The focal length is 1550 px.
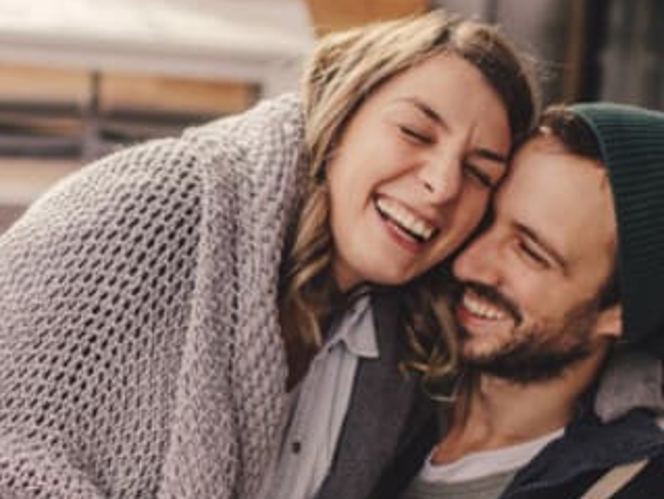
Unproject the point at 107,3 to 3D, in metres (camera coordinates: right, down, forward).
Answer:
(-0.66, -0.73, 4.55)

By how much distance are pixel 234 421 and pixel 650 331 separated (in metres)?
0.40

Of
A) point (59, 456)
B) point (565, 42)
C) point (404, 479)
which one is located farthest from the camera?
point (565, 42)

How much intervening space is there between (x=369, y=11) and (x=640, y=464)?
5622 mm

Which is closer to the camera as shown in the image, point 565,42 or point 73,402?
point 73,402

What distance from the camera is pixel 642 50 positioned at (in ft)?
14.2

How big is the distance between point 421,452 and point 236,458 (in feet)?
1.03

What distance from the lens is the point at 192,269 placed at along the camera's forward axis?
1290 mm

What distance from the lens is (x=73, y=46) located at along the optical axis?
12.9 feet

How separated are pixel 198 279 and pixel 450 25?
0.36m

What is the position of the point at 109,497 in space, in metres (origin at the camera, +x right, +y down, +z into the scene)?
(-0.18, 0.21, 1.28)

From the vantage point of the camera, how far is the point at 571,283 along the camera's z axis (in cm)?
142

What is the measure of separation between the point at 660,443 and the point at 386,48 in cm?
44

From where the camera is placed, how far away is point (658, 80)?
13.2 feet

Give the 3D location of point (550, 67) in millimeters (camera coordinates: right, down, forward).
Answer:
(227, -189, 1610)

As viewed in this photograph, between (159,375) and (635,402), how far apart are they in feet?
1.49

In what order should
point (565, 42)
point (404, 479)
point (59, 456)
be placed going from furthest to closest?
1. point (565, 42)
2. point (404, 479)
3. point (59, 456)

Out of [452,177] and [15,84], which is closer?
[452,177]

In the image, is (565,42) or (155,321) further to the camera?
(565,42)

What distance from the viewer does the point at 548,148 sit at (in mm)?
1429

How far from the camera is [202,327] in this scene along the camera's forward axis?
4.16ft

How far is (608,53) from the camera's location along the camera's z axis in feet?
15.9

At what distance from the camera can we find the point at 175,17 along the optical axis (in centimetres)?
436
